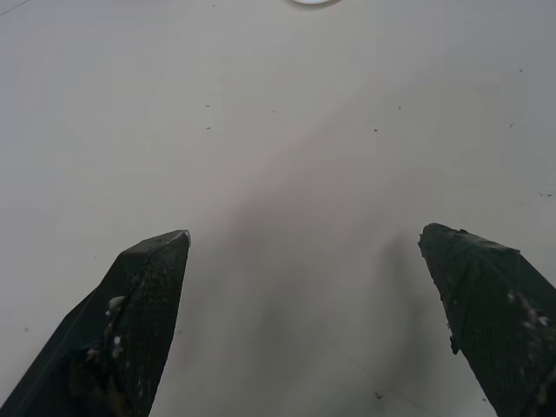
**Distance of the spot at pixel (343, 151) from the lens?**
14 cm

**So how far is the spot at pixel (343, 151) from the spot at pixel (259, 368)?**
9 cm

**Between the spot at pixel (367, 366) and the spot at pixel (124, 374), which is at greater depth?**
The spot at pixel (367, 366)

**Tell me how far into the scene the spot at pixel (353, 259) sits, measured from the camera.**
12 cm

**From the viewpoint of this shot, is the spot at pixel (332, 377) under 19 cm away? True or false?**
True

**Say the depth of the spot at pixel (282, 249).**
12 cm

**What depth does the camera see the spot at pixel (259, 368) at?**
11 cm

